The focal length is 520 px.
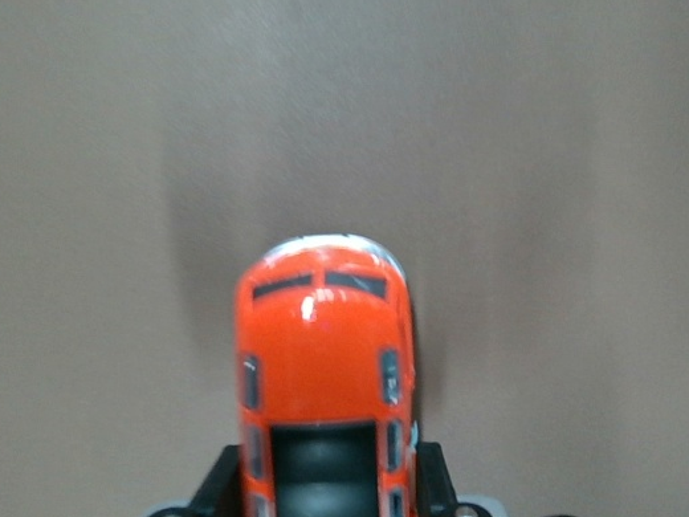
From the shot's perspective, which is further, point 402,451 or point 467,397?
point 467,397

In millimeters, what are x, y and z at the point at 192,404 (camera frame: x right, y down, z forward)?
(-52, 50, 176)

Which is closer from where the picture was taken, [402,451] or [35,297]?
[402,451]

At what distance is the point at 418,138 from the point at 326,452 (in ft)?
0.331

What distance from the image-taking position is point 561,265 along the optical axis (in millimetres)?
169

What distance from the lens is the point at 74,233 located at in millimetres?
174

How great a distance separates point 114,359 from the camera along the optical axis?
0.176m

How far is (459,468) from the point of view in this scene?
174mm

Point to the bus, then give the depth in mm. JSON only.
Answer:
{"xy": [323, 377], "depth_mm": 133}

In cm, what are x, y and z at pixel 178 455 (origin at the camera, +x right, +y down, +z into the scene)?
(-5.7, 6.8, 17.7)

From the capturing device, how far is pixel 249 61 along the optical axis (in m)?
0.169

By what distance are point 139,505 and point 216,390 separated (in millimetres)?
50

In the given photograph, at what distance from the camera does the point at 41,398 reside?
17.7 cm

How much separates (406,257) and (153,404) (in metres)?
0.100

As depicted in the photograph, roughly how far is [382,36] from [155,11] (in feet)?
0.240

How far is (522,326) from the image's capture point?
17.1 cm

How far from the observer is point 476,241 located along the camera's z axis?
0.170 m
